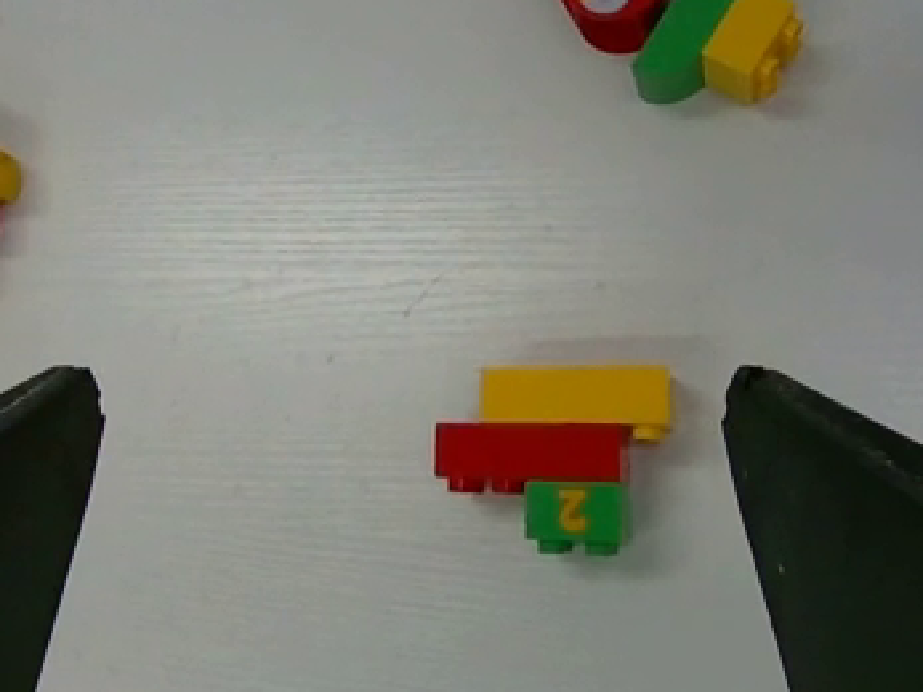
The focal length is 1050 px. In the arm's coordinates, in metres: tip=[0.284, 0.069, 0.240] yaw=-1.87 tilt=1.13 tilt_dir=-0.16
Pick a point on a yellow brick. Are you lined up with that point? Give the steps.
Yellow brick: at (549, 395)
Where the gripper would land if it went straight down: (601, 463)
Offset right in the image ≈ -0.017 m
Offset up in the image ≈ 0.023 m
Image right, in the arm's axes = (cos(yaw), sin(yaw)) = (cos(-1.87), sin(-1.87)) = (-0.295, -0.956)
Image up, in the arm's axes = (-sin(yaw), cos(yaw)) = (0.956, -0.295)
Move = offset right · image right + offset up · image up = -0.017 · (-0.295, -0.956) + 0.023 · (0.956, -0.295) = (0.027, 0.009) m
Target = tip + move = (0.284, 0.069) + (0.027, 0.009) = (0.311, 0.078) m
Length of the move = √(0.027² + 0.009²) = 0.028 m
Lined up (within 0.02 m)? 0.028 ≥ 0.02, so no
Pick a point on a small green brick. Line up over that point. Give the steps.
Small green brick: at (671, 59)
Where the gripper would land if it went straight down: (601, 463)
Offset right in the image ≈ 0.031 m
Offset up in the image ≈ 0.139 m
Image right, in the arm's axes = (cos(yaw), sin(yaw)) = (cos(-1.87), sin(-1.87)) = (-0.295, -0.956)
Image up, in the arm's axes = (-sin(yaw), cos(yaw)) = (0.956, -0.295)
Move = offset right · image right + offset up · image up = 0.031 · (-0.295, -0.956) + 0.139 · (0.956, -0.295) = (0.124, -0.071) m
Target = tip + move = (0.284, 0.069) + (0.124, -0.071) = (0.408, -0.002) m
Length of the move = √(0.124² + (-0.071)²) = 0.143 m
Lined up before the move (within 0.02 m)? 0.143 ≥ 0.02, so no
